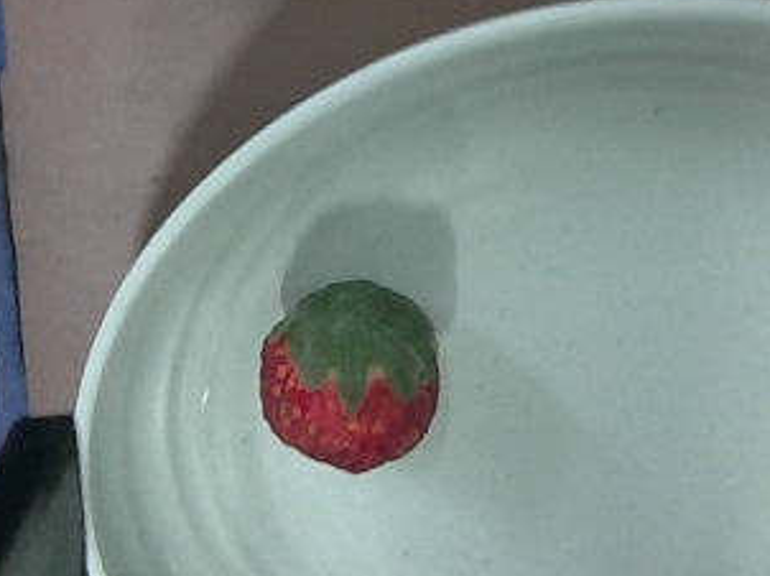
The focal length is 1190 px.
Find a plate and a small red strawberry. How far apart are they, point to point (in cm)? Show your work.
Plate: at (679, 223), depth ≈ 20.4 cm
Small red strawberry: at (350, 363), depth ≈ 19.1 cm
Offset across the image ≈ 6.0 cm
Depth offset = 20.4 − 19.1 = 1.3 cm
Total distance = √(offset across the image² + depth offset²) = √(6.0² + 1.3²) = 6.1 cm
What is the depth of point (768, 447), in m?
0.23
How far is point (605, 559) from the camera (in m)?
0.24
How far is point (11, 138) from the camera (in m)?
0.21
